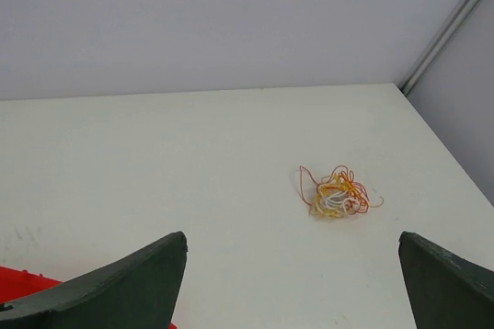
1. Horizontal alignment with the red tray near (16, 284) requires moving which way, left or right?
left
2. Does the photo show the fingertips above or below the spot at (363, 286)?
above
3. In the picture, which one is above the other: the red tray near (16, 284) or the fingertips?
the fingertips
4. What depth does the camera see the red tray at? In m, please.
0.325
